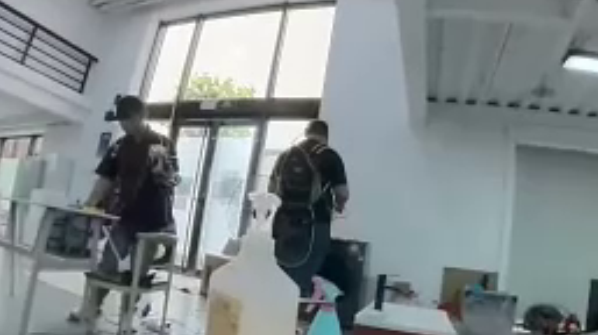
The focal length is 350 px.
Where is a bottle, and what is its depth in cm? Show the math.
Location: (250, 296)
Endpoints: (208, 301), (296, 299)
Size in the image = √((296 - 208)² + (301 - 299)²) = 88 px
Actual size ≈ 9.3 cm
Depth = focal length × actual size / size in the image = 350 × 9.3 / 88 = 37.0 cm
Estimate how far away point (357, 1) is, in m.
4.575
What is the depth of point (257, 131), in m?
4.943
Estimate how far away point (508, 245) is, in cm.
379.6
